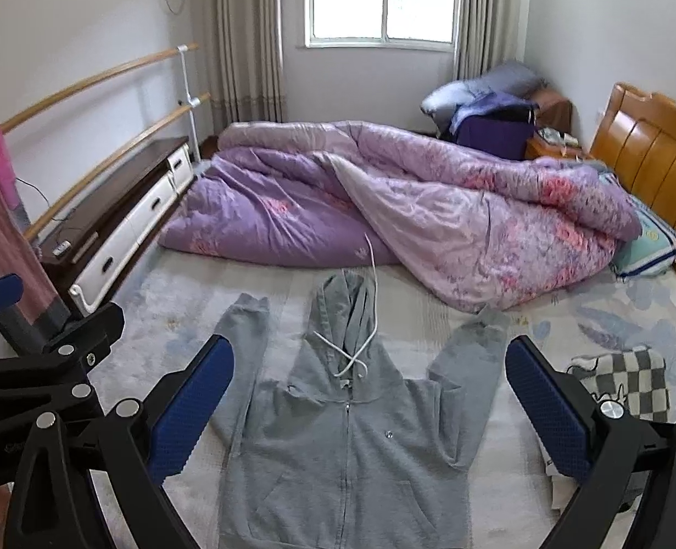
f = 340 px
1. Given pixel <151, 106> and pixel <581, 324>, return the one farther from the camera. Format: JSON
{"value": "pixel <151, 106>"}
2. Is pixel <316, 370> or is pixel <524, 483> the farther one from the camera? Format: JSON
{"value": "pixel <316, 370>"}
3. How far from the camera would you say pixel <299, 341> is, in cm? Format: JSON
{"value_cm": 81.0}
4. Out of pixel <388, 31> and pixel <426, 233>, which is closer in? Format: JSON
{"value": "pixel <426, 233>"}
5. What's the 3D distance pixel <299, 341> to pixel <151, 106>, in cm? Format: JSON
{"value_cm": 238.3}
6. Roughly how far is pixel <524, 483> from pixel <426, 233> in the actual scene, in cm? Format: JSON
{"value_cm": 69.6}
